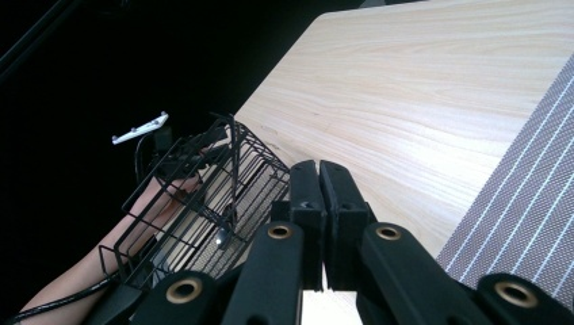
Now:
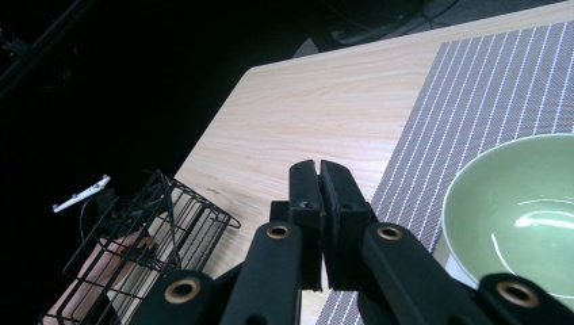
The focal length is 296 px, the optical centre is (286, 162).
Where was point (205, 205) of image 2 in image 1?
[266, 159]
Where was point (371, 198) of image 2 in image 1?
[482, 186]
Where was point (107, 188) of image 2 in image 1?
[165, 127]
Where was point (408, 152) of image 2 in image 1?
[542, 136]
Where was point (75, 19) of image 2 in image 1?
out of view
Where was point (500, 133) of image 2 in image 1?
out of view
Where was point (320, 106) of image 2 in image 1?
[413, 65]
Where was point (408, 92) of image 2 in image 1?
[548, 60]
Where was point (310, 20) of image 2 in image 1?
out of view
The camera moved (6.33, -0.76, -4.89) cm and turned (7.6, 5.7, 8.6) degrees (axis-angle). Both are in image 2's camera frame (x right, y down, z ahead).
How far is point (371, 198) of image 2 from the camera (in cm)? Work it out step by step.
Match in image 1: (482, 186)
Lens distortion: small
Without the rotation = (482, 186) rotated by (-7.6, -5.7, -8.6) degrees = (448, 197)
Parallax in x = 448 - 371 = 77 px
Pixels from centre = 448 - 286 = 162 px
Depth = (focal length * move right - pixels from centre * move ahead) / parallax = (296 * 6.33 - 162 * (-4.89)) / 77 = (1873.68 - (-792.18)) / 77 = 2665.86 / 77 = 34.6 cm
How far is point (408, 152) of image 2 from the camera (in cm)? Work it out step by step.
Match in image 1: (542, 136)
Lens distortion: small
Without the rotation = (542, 136) rotated by (-7.6, -5.7, -8.6) degrees = (489, 143)
Parallax in x = 489 - 408 = 81 px
Pixels from centre = 489 - 286 = 203 px
Depth = (focal length * move right - pixels from centre * move ahead) / parallax = (296 * 6.33 - 203 * (-4.89)) / 81 = (1873.68 - (-992.67)) / 81 = 2866.35 / 81 = 35.4 cm
